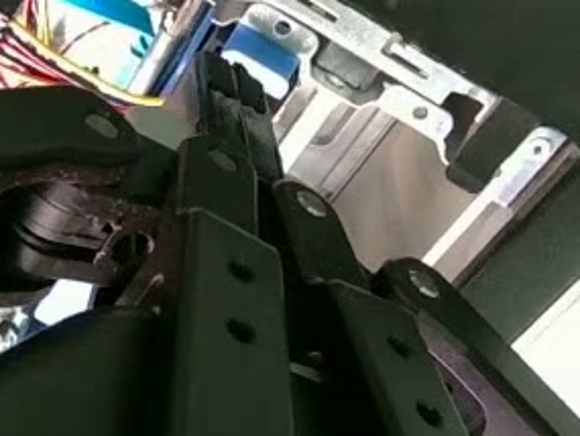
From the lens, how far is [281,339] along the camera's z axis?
0.088m

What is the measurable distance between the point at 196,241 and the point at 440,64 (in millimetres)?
89

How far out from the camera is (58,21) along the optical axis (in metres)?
0.316

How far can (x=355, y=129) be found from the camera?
35.5 cm

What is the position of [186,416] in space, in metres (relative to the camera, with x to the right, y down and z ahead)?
(-0.009, 0.017, 0.070)

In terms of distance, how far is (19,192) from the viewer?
108mm

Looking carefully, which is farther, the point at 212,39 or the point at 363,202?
the point at 363,202

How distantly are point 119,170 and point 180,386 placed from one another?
0.046m

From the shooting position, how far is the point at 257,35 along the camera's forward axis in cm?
17.7

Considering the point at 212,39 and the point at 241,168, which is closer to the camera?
the point at 241,168

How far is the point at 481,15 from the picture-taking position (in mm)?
157

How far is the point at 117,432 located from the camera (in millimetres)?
74

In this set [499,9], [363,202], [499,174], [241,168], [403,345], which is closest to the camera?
[403,345]

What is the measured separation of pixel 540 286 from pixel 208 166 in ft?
0.301

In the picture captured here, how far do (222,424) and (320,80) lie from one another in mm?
124

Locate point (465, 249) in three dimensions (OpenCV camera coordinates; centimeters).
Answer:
(3.8, 0.7, 18.8)

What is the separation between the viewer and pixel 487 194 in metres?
0.183

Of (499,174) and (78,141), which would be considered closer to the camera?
(78,141)

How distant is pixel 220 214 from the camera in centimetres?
11.6

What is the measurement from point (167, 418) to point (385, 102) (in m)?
0.124

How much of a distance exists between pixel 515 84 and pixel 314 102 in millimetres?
189

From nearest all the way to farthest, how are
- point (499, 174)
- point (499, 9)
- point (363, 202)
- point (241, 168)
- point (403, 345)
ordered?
point (403, 345) → point (241, 168) → point (499, 9) → point (499, 174) → point (363, 202)

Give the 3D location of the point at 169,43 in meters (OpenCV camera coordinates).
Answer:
(-0.028, -0.041, 0.188)
